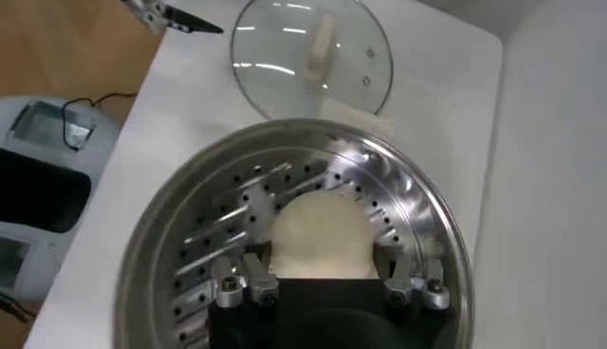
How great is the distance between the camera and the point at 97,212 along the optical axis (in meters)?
0.428

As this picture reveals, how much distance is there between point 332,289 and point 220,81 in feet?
1.404

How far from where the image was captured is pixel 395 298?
0.479ft

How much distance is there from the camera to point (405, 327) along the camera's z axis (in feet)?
0.428

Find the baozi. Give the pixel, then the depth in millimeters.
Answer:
(322, 232), 223 millimeters

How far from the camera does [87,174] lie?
881mm

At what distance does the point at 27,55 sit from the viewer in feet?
3.755

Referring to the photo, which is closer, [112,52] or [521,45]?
[521,45]

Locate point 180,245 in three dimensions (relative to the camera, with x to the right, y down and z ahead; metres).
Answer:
(-0.122, 0.067, 0.300)

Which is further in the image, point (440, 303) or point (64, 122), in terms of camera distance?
point (64, 122)

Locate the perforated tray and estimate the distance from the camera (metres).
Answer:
(211, 243), 0.309 metres

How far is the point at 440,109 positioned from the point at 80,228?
60.0 cm

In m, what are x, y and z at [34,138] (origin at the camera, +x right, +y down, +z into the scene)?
(-0.801, -0.109, 0.905)

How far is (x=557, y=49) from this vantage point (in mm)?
493

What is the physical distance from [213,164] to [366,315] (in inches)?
7.88

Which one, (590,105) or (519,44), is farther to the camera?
(519,44)

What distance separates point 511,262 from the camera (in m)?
0.454

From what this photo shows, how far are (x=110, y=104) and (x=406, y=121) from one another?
110.9cm

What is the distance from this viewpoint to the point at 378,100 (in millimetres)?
530
